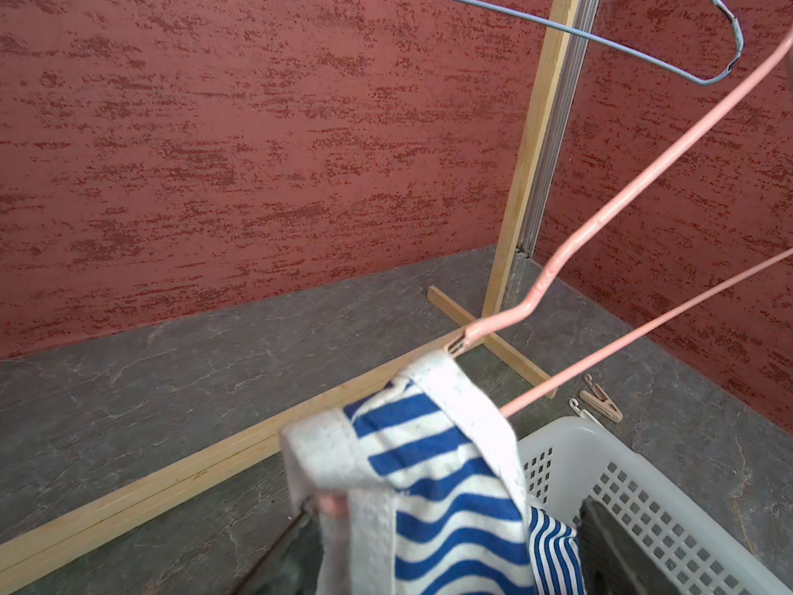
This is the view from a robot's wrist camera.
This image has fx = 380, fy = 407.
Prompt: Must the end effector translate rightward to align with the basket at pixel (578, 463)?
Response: yes

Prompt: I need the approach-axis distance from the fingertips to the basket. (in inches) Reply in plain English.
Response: The forward distance from the fingertips along the gripper's axis to the basket is 7.6 inches.

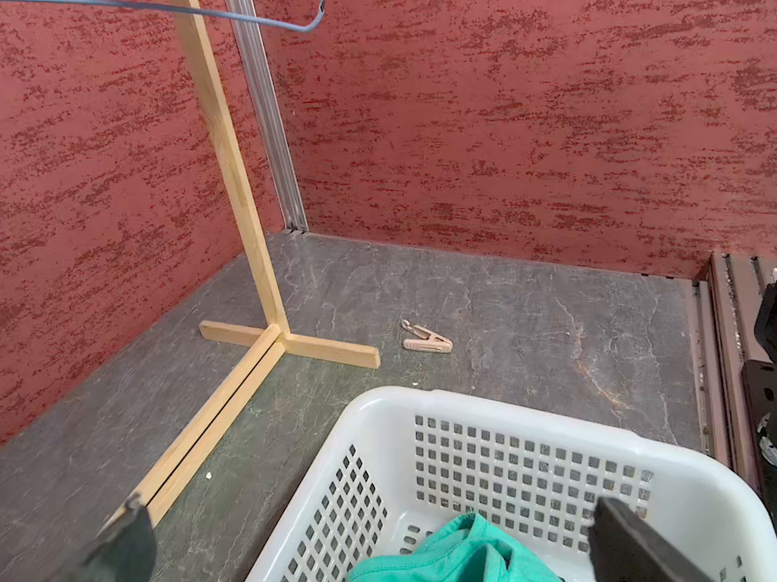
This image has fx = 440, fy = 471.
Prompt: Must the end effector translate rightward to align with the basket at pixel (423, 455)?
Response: yes

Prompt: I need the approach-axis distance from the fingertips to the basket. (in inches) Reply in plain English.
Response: The forward distance from the fingertips along the gripper's axis to the basket is 7.6 inches.

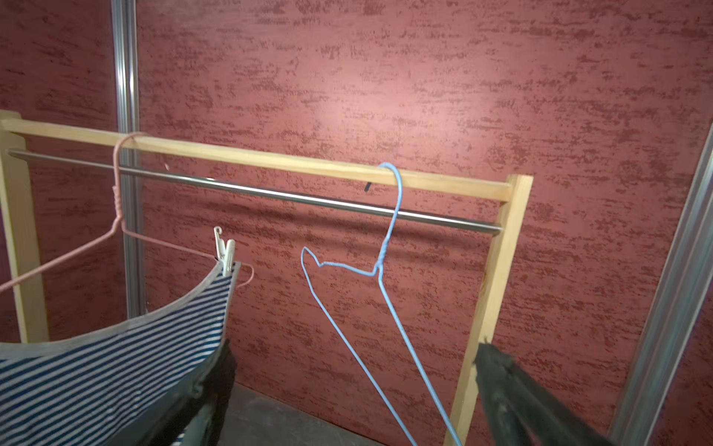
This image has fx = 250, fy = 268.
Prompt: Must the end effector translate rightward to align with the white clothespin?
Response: no

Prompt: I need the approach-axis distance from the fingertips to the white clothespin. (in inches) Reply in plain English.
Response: The forward distance from the fingertips along the gripper's axis to the white clothespin is 10.6 inches.

